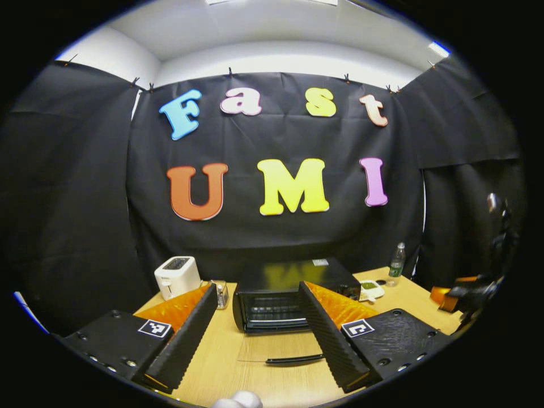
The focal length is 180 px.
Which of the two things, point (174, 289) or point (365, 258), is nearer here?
point (174, 289)

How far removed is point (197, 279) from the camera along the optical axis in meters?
0.639

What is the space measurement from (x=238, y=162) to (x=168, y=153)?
363mm

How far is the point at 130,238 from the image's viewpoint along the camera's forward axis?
65.3 cm

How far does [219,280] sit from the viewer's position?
747mm

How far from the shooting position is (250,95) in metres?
0.797

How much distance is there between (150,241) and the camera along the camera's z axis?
0.734m

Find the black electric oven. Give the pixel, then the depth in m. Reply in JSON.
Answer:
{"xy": [291, 289], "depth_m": 0.376}

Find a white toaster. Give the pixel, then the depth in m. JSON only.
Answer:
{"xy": [177, 276], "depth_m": 0.484}

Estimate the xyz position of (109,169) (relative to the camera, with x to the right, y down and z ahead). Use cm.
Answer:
(-72.4, -18.2, 54.6)

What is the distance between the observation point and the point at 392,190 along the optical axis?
830mm

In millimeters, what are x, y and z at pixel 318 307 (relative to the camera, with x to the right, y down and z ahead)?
(32, 78, 99)

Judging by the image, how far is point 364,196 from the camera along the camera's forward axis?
0.817m

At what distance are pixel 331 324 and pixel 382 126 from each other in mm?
1143

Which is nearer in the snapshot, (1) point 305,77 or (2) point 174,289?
(2) point 174,289

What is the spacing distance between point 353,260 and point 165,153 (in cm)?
111.9

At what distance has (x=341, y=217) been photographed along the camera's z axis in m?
0.803

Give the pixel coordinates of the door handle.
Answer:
(294, 360)

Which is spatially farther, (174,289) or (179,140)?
(179,140)

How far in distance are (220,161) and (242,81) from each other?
564 millimetres
